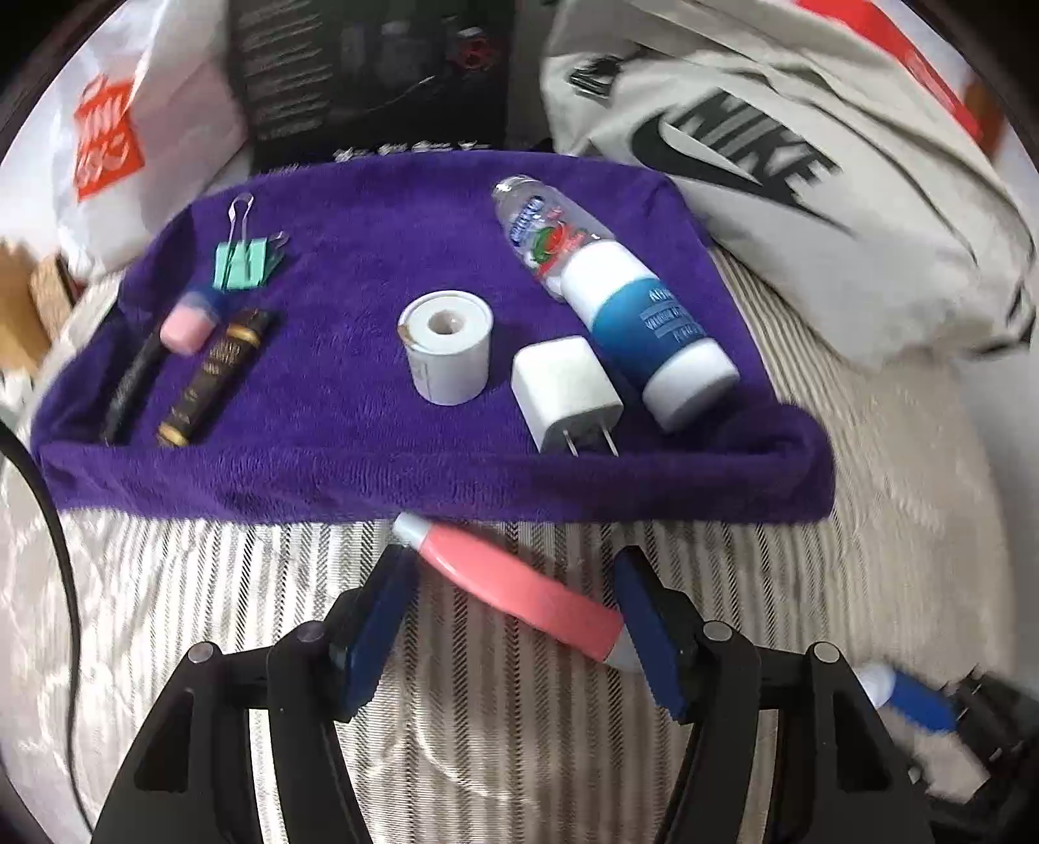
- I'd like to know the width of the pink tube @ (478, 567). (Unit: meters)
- About 0.015 meters.
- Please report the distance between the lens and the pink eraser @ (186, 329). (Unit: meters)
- Roughly 0.137 meters from the viewpoint.
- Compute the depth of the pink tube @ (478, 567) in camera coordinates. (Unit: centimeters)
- About 10.7 centimeters.
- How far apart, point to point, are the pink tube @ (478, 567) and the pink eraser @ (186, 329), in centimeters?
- Best guess: 17.6 centimeters.
